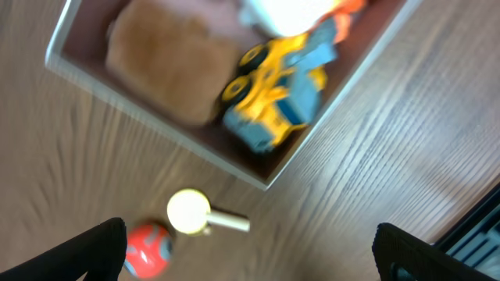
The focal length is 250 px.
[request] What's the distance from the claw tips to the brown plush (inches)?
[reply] About 6 inches
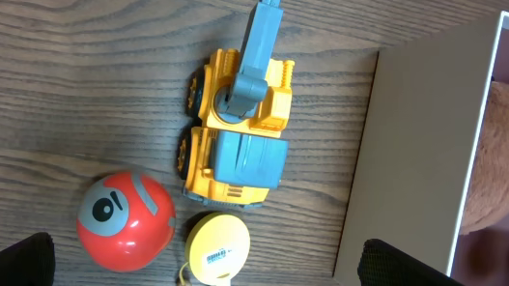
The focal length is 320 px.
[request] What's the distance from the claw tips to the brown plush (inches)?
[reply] About 7 inches
